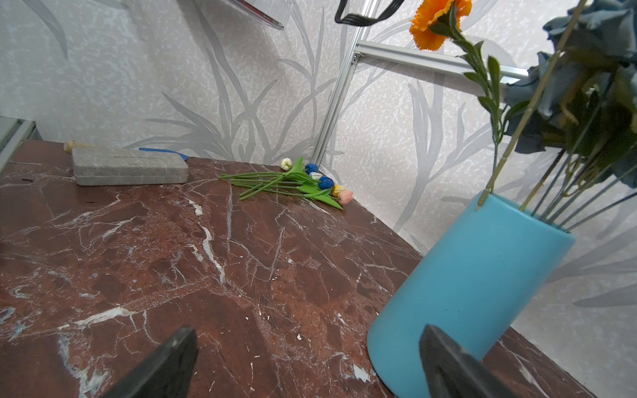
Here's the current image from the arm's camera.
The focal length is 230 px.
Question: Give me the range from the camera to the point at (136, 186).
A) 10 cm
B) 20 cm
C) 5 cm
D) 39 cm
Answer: D

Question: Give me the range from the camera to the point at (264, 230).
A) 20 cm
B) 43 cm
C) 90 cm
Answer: B

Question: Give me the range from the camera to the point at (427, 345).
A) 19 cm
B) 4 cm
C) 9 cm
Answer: C

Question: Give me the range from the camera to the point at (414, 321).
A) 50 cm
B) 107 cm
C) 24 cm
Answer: C

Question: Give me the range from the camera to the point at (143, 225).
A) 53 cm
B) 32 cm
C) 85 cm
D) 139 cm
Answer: B

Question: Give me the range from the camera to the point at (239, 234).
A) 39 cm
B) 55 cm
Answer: A

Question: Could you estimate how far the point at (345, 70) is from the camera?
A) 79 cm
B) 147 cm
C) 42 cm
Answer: A

